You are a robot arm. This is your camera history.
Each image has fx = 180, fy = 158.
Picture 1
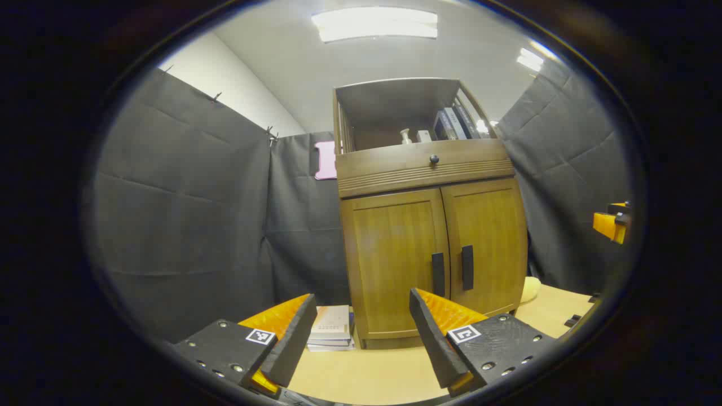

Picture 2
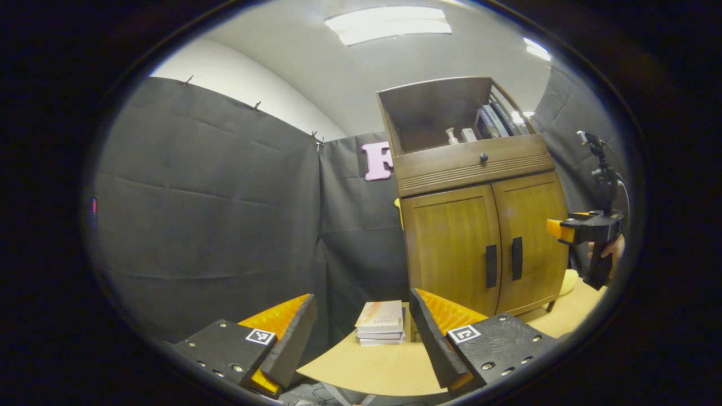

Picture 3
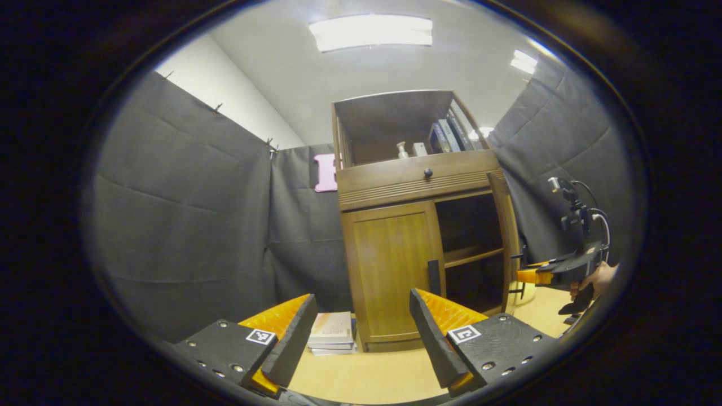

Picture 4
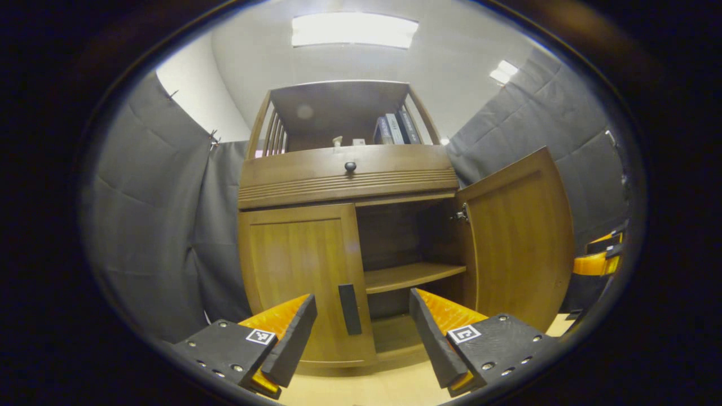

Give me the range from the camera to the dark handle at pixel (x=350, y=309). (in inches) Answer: 12
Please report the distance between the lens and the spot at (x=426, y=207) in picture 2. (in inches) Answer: 17
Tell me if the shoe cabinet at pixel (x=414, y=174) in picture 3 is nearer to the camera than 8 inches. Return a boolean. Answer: false
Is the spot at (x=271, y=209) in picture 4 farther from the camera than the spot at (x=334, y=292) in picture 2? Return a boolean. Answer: false
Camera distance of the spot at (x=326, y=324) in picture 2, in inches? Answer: 39
